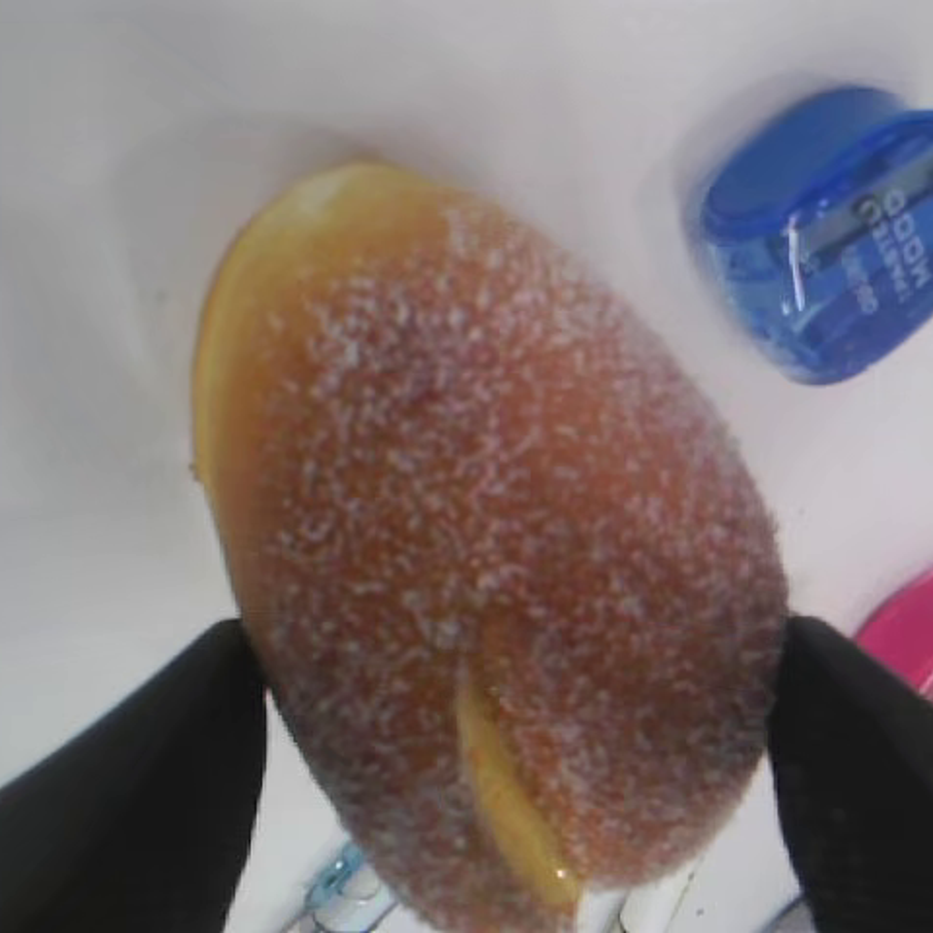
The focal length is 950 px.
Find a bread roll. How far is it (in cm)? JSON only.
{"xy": [490, 584], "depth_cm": 9.5}
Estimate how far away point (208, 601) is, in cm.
15.3
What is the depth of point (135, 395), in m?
0.132
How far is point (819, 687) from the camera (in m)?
0.102
